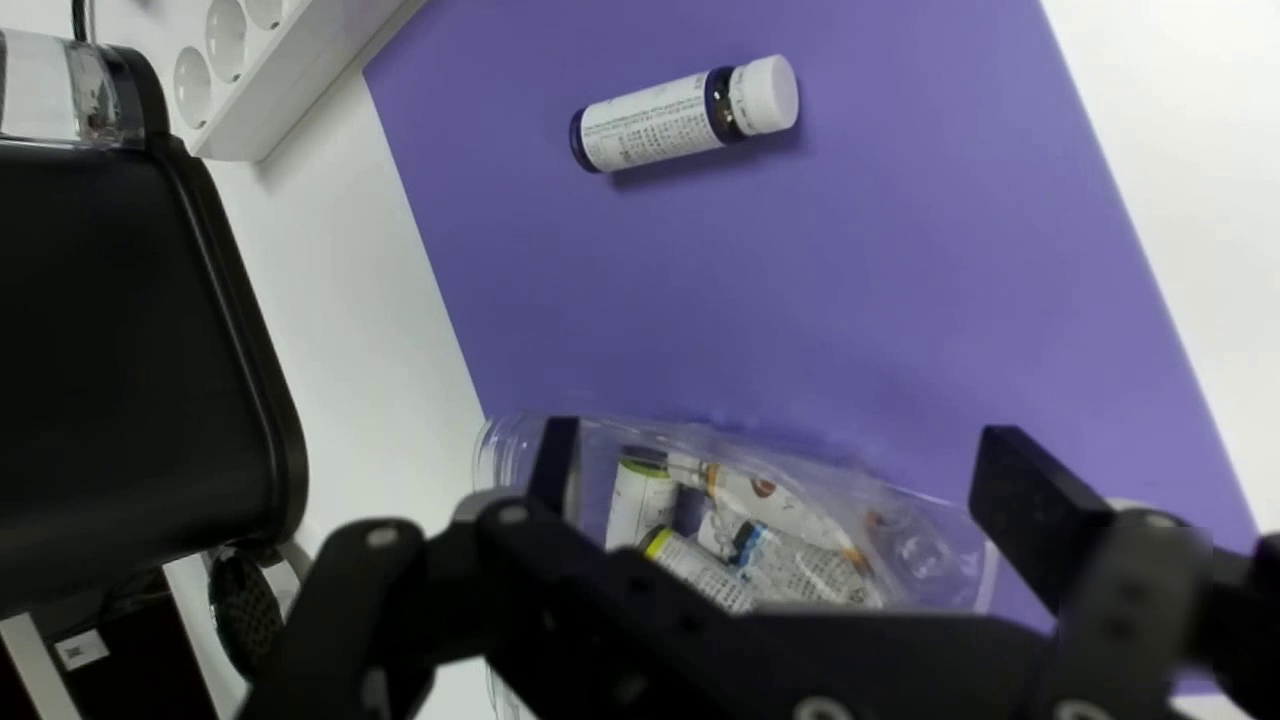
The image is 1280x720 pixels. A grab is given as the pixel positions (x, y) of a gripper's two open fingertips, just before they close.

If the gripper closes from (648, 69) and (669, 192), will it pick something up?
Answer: Yes

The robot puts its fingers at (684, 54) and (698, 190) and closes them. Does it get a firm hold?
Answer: Yes

